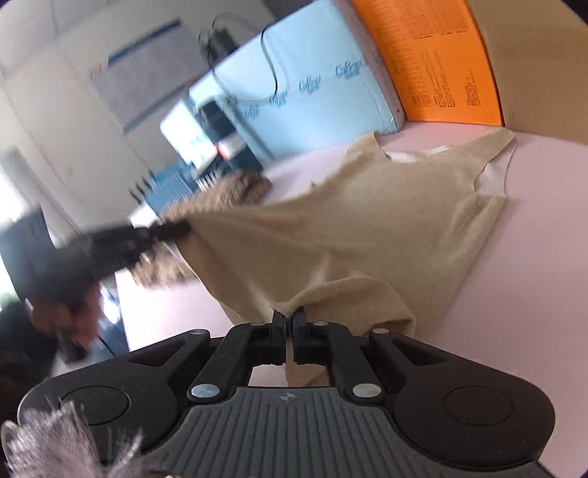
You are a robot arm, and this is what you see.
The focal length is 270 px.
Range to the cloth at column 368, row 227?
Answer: Approx. 0.308 meters.
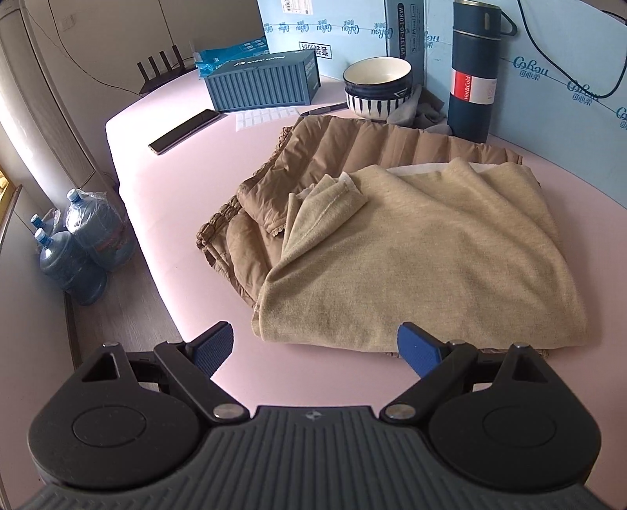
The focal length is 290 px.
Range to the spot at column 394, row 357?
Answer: Approx. 0.224 meters.
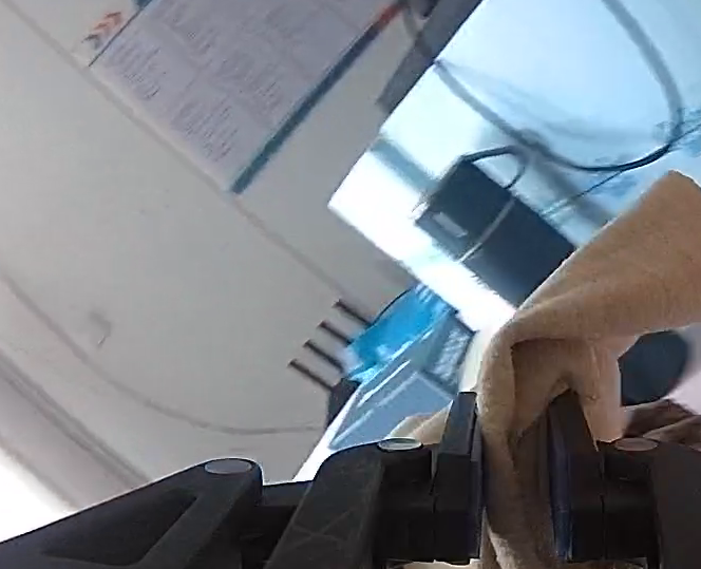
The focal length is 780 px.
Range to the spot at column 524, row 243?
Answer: Approx. 0.523 meters.
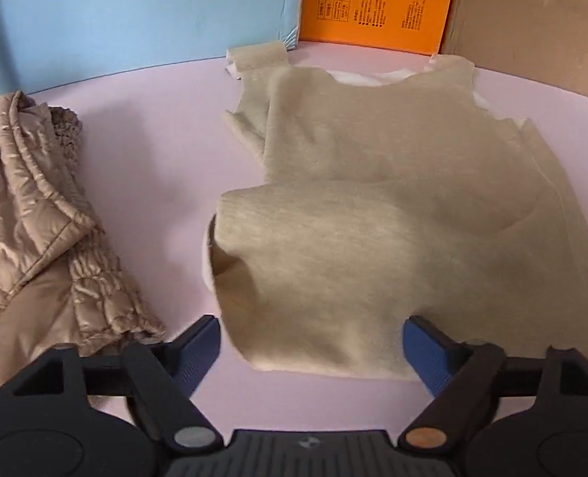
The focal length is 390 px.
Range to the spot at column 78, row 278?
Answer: Approx. 0.169 meters.
